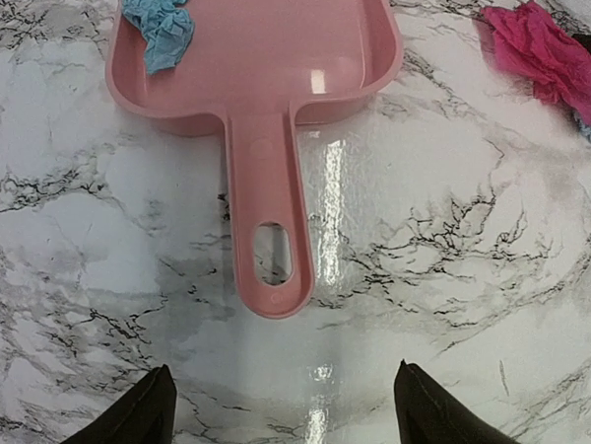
How far apart are the fingertips and the pink dustpan at <292, 48>, in cm? Round it.
=> 16 centimetres
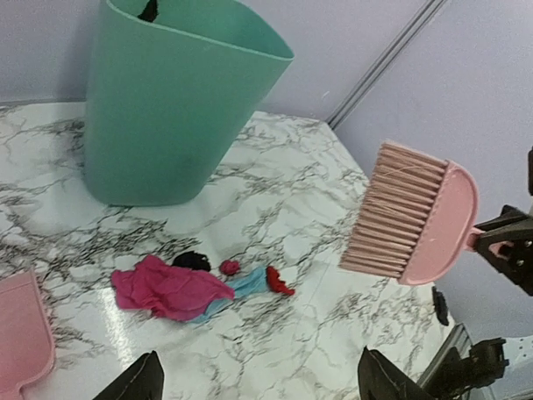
How far apart are the fingertips and the pink brush at <413, 228>, in cm? Round it.
=> 19 centimetres
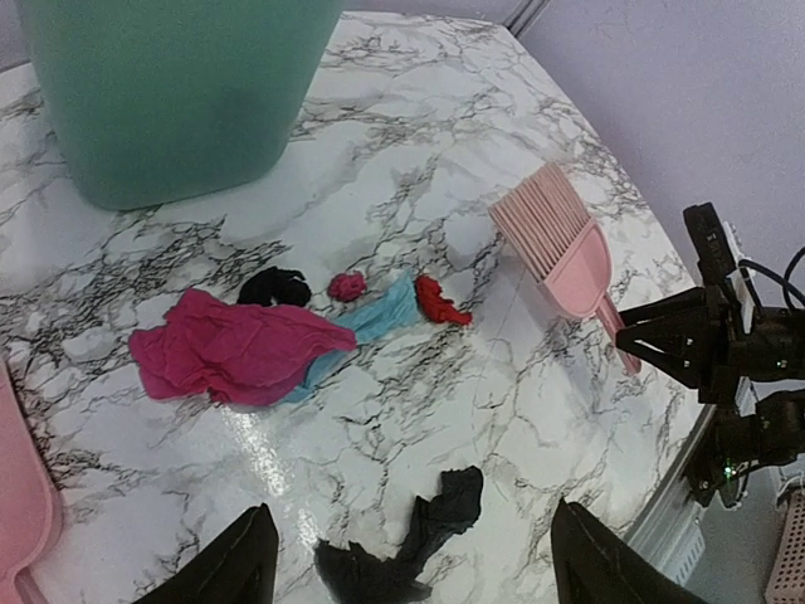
How far apart are the fingertips and the pink brush at <544, 219>, in cm? Round it.
=> 26 centimetres
